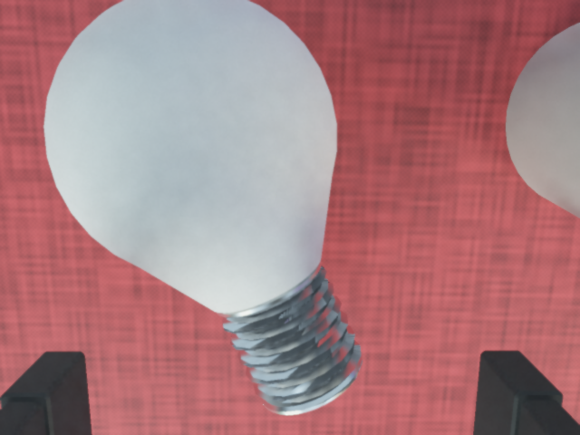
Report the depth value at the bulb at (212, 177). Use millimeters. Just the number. 73
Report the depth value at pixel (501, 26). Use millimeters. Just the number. 121
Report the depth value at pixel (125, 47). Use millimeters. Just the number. 73
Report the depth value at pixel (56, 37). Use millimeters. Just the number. 120
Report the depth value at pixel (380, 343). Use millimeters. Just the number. 140
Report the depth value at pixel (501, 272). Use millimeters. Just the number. 135
